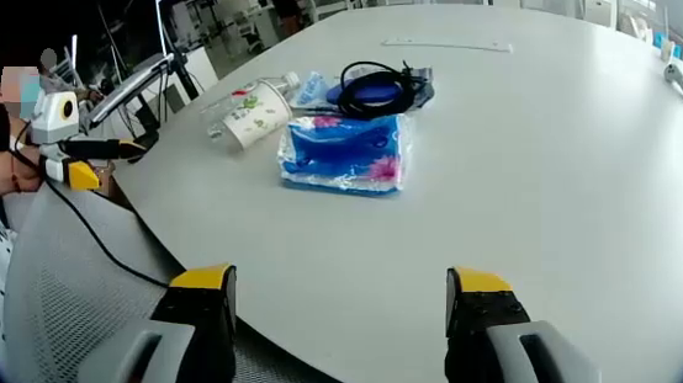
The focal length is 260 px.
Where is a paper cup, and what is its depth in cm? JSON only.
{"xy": [264, 112], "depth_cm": 33.7}
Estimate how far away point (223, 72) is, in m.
3.785
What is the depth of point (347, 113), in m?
0.343
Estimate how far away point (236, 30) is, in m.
4.400
